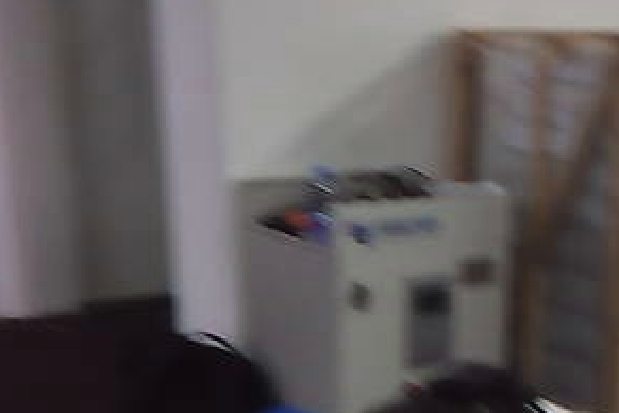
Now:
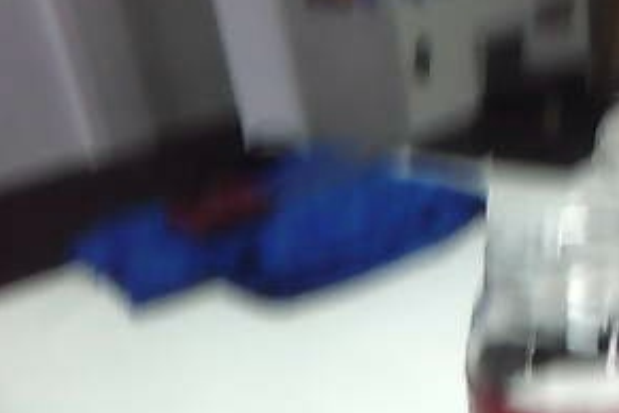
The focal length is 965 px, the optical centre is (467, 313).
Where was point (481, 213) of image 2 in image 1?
out of view
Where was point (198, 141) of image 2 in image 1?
[122, 315]
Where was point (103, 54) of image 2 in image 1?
[44, 222]
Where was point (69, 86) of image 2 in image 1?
[4, 247]
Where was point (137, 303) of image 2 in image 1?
out of view
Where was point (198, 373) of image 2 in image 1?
out of view
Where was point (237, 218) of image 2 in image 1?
out of view
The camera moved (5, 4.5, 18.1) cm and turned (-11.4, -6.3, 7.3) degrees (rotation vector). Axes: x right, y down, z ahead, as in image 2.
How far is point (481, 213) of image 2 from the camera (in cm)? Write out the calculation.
Match in image 1: out of view, so can't triangulate
Depth: about 61.5 cm
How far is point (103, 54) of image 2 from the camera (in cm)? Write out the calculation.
Match in image 1: (44, 222)
Lens distortion: small
Without the rotation = (44, 222) rotated by (11.4, 6.3, -7.3) degrees = (133, 79)
Shift in x = 133 - 103 = 30 px
Pixels from centre = 133 - 467 = -334 px
Depth = (focal length * move right - pixels from centre * move ahead) / shift = (965 * 5 - (-334) * 18.1) / 30 = (4825 - (-6045.4)) / 30 = 10870.4 / 30 = 362.3 cm
